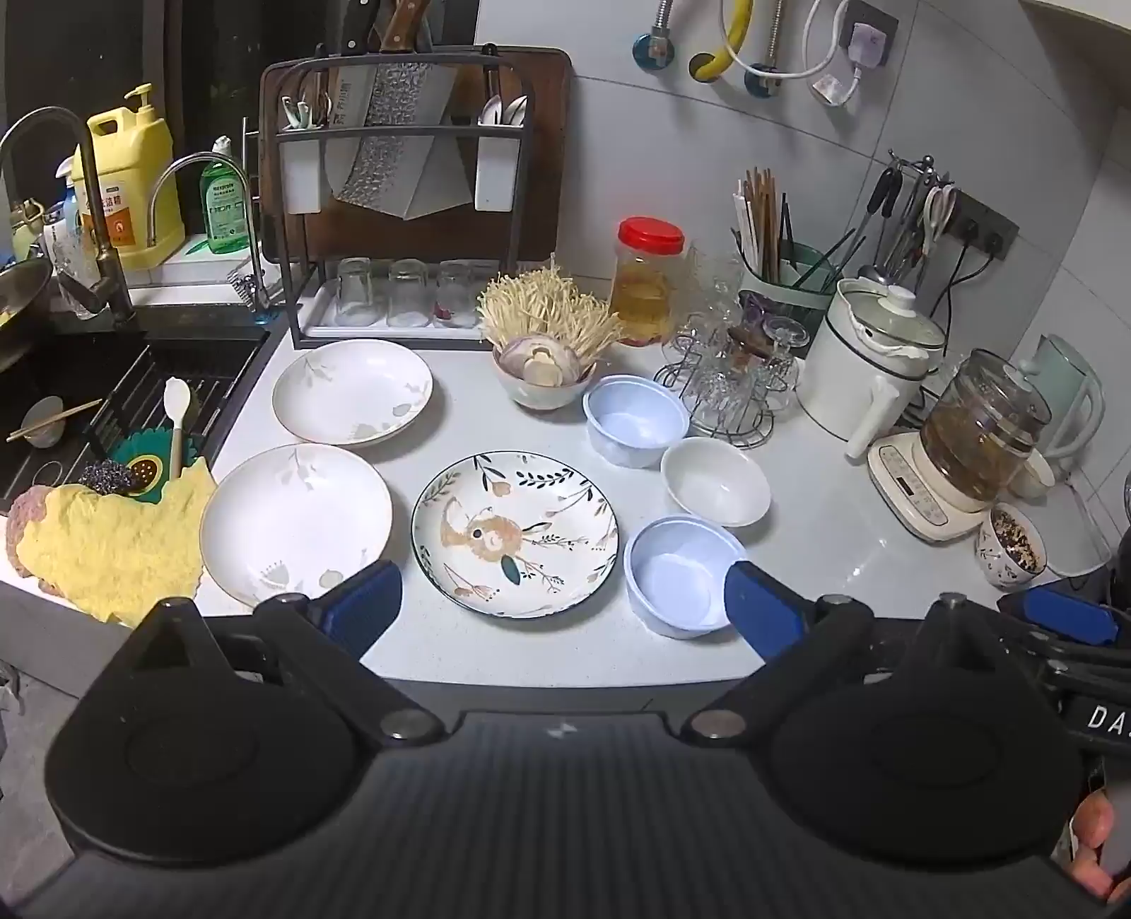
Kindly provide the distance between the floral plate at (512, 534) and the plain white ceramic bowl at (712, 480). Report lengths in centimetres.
About 23 cm apart.
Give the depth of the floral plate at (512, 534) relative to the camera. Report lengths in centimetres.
About 48 cm.
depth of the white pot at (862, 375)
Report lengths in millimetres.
I'd estimate 604 mm.
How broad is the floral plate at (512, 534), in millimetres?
My estimate is 183 mm.
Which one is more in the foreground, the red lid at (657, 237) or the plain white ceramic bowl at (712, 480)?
The plain white ceramic bowl is closer to the camera.
